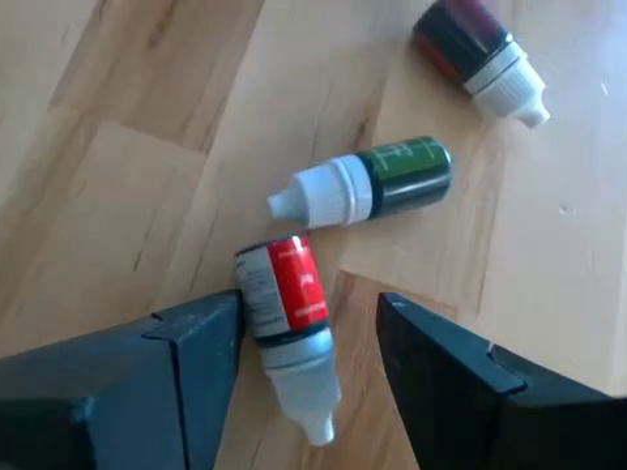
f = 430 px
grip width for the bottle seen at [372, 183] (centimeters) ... 1.6
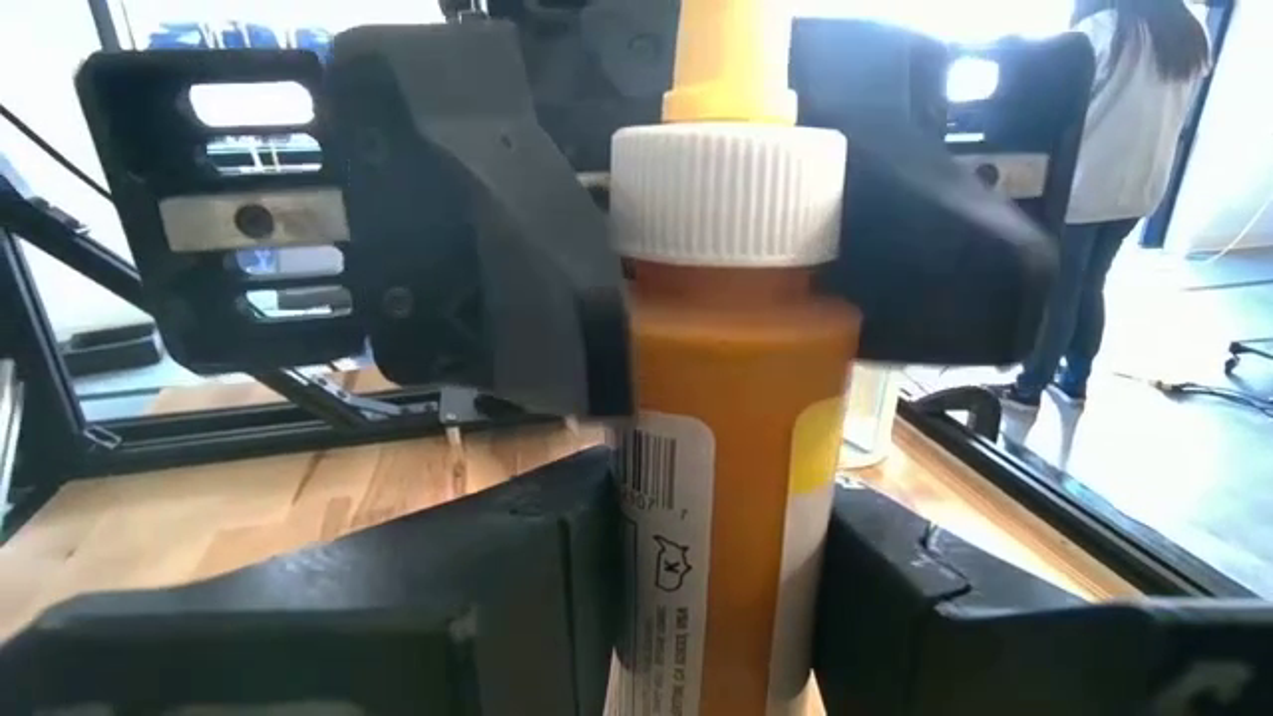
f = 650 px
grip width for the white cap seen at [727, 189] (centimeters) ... 1.4
